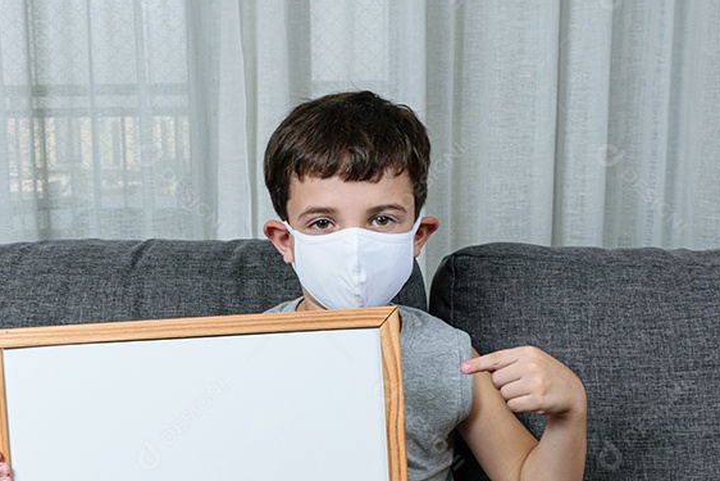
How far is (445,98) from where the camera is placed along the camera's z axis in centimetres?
185

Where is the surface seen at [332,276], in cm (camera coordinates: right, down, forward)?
(-3, 4, 114)

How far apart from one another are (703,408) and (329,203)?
519mm

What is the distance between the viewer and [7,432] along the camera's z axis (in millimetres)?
1109

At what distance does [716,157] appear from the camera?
1.83 m

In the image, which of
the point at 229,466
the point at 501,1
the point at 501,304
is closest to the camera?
the point at 229,466

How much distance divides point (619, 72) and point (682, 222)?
0.29m

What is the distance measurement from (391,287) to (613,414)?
0.32 metres

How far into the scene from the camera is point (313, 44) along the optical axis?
5.98ft

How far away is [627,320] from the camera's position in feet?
4.17

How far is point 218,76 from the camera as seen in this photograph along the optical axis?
183 centimetres

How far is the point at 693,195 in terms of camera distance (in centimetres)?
185

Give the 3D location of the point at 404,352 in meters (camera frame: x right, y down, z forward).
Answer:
(0.05, 0.14, 1.21)

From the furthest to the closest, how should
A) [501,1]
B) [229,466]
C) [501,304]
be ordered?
[501,1]
[501,304]
[229,466]

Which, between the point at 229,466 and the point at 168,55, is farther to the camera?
the point at 168,55

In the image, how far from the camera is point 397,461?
1.09 metres

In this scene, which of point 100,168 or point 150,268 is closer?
point 150,268

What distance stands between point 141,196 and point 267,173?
0.66 meters

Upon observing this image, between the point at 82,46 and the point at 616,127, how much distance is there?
3.23ft

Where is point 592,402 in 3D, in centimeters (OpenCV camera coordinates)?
(28, 20, 123)

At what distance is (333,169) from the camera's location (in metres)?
1.16

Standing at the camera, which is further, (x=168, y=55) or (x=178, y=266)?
(x=168, y=55)

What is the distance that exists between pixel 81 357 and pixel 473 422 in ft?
1.53
